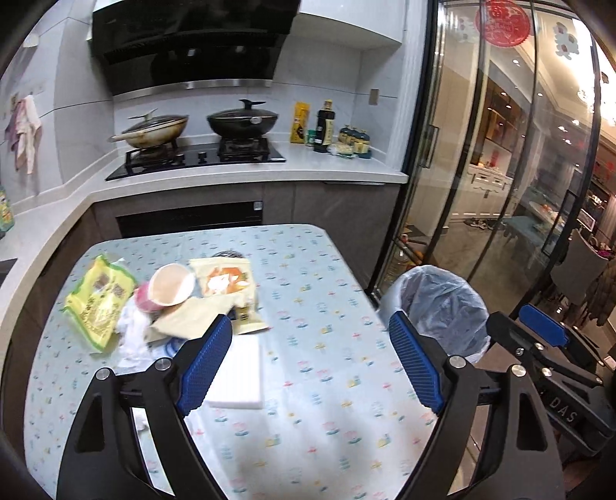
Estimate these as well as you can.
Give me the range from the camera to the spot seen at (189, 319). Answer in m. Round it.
0.25 m from the camera.
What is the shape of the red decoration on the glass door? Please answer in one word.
Round
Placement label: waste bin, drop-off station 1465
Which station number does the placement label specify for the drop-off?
Station 1465
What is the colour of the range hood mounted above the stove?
Black
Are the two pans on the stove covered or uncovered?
Covered with lids
